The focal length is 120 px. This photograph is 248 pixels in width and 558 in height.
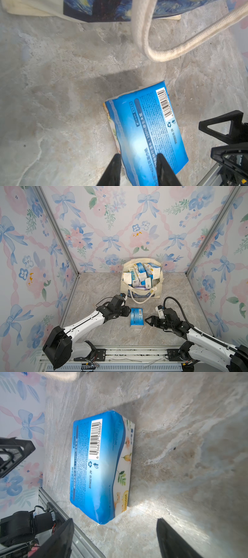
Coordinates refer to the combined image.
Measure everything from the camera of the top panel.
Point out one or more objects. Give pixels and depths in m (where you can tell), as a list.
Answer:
- pack (146,129): 0.162 m
- cream bag handle (140,28)

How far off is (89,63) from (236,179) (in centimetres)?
47.7

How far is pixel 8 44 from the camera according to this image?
181mm

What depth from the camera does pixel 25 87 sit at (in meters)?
0.182

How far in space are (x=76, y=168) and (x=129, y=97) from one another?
0.421 feet

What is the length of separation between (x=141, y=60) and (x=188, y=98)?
0.519 feet

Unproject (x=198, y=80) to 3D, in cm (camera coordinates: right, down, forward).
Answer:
(21.2, -3.2, 31.5)

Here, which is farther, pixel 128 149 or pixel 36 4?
pixel 36 4

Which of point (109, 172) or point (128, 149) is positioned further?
point (128, 149)

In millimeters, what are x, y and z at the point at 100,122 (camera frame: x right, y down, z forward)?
(-38, 46, 209)

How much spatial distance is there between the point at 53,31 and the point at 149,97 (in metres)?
0.178

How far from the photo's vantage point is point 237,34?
435 millimetres

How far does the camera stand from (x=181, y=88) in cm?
28.6

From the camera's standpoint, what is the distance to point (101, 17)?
158 millimetres

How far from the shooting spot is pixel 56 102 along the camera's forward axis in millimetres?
192

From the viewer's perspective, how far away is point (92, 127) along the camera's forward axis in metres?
0.204

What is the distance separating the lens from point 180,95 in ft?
0.924

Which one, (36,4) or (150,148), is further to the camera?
(36,4)
